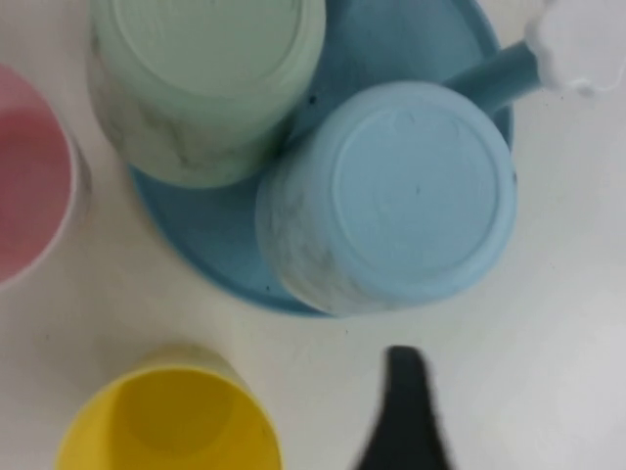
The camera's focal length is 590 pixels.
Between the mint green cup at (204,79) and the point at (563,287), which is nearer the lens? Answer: The mint green cup at (204,79)
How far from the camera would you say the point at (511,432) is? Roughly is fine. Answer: 13 inches
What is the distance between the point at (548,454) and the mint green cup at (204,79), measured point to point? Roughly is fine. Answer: 11 inches
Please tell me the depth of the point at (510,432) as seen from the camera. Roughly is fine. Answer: 13 inches
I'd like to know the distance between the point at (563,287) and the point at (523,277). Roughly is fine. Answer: 1 inch
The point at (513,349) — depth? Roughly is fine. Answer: 13 inches
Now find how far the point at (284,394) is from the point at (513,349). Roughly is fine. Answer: 5 inches
